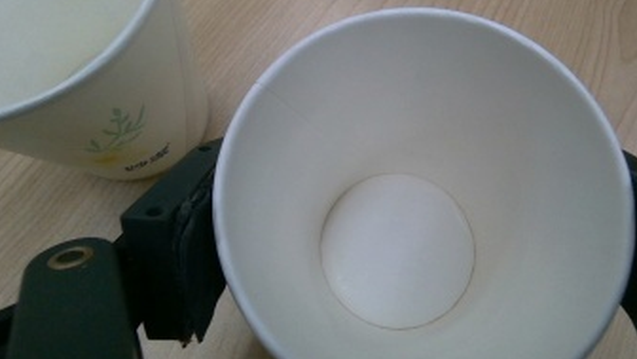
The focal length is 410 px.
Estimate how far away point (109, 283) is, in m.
0.06
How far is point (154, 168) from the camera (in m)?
0.13
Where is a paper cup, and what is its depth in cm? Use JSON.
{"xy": [423, 202], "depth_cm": 13.3}
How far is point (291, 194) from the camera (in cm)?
9.9
